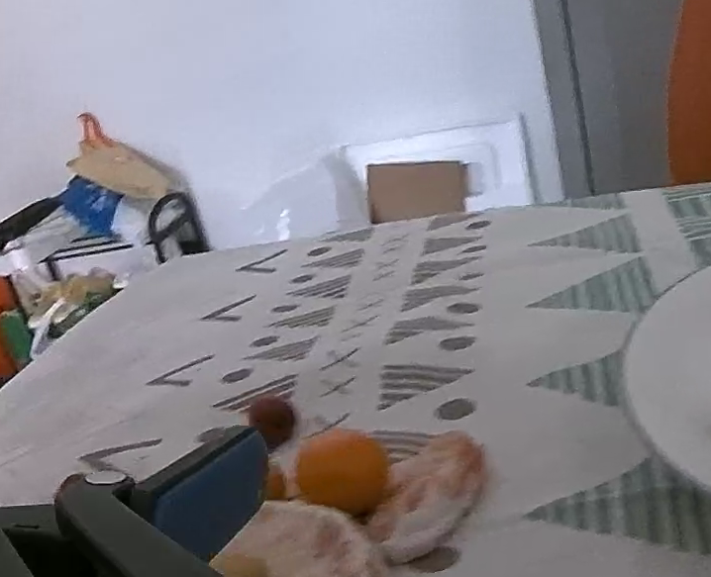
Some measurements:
I need the actual distance from the spot at pixel x=563, y=284 to the spot at pixel x=328, y=57, not the on-screen one. 148.4 centimeters
Out of the spot at pixel x=602, y=563 and the spot at pixel x=384, y=396, which is closer in? The spot at pixel x=602, y=563
Would you say the spot at pixel x=544, y=568 lies more than 48 centimeters from where the camera is? No
Can you estimate how far the spot at pixel x=384, y=396 is from the spot at pixel x=96, y=517? 28.8 centimeters
the spot at pixel x=96, y=517 or the spot at pixel x=563, y=284 nearer to camera The spot at pixel x=96, y=517
What's the length of the vector from the spot at pixel x=544, y=568 to the spot at pixel x=447, y=270? 27.0 centimeters
Which sits in front relative to the camera, the spot at pixel x=447, y=270 or the spot at pixel x=328, y=57? The spot at pixel x=447, y=270
